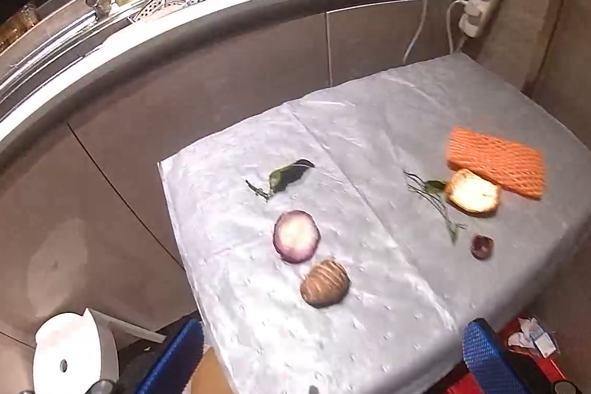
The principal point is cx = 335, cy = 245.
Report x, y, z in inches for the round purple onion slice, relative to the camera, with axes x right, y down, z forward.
(-1.3, 0.0, 12.0)
